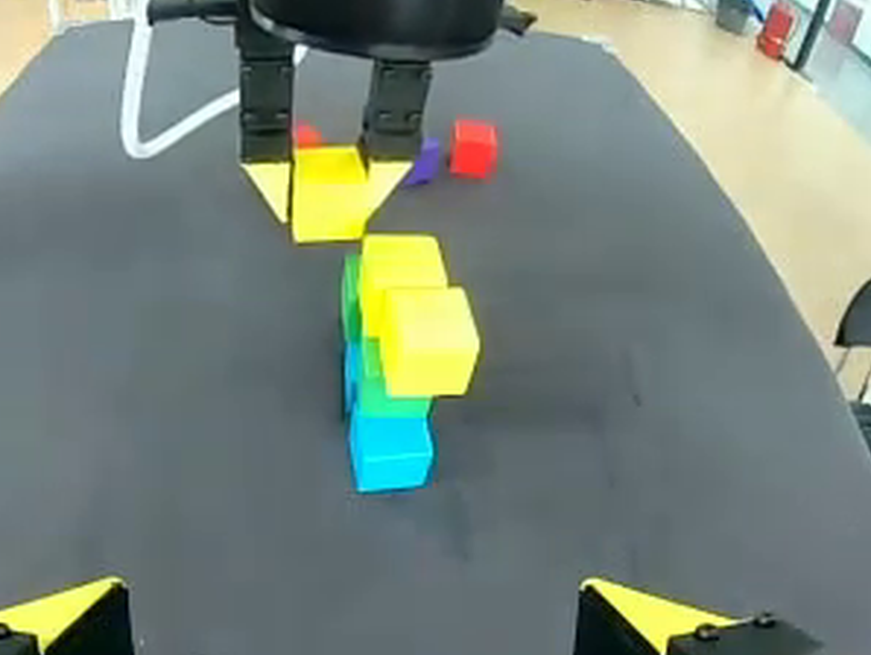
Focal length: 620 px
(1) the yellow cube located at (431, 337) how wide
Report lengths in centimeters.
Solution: 3.4 cm wide.
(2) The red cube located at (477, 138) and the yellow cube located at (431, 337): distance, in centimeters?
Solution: My estimate is 25.8 cm.
